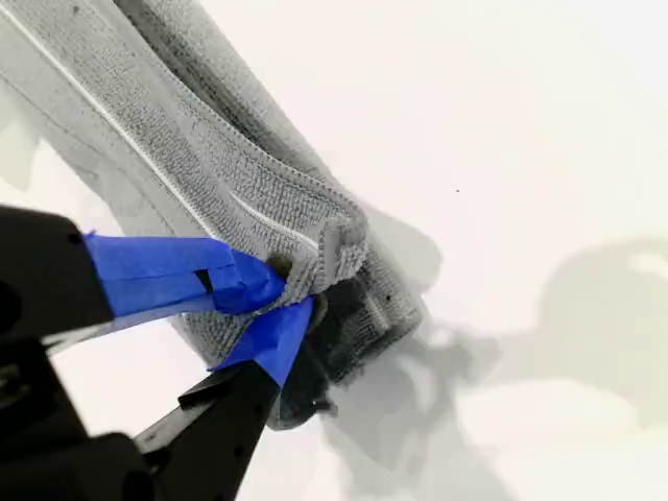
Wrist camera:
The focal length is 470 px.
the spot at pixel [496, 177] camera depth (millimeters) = 153
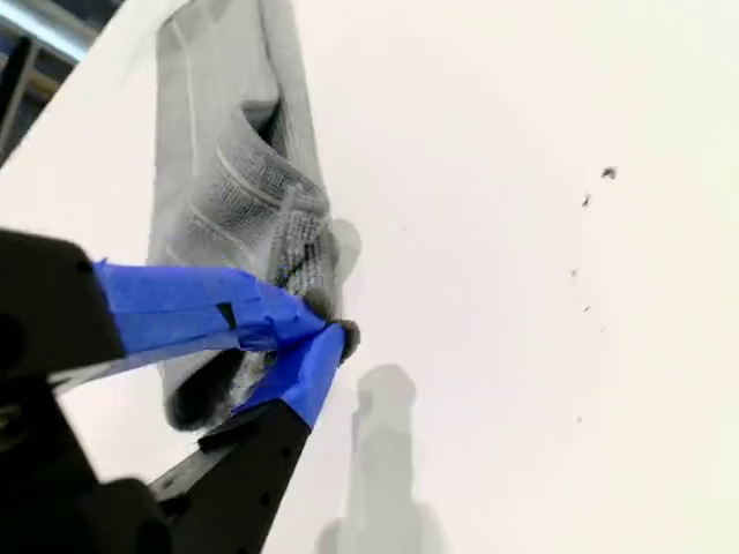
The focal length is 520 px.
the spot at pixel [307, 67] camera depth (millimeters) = 239
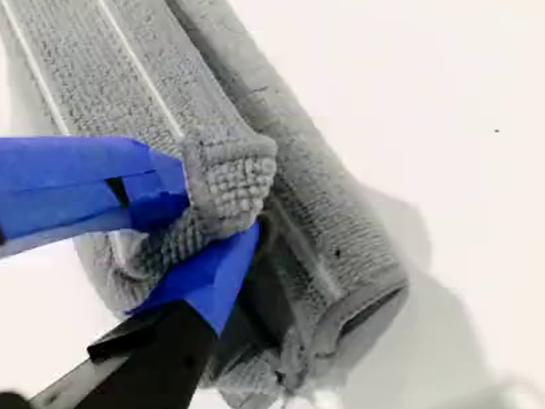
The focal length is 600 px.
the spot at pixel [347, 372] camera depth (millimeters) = 182
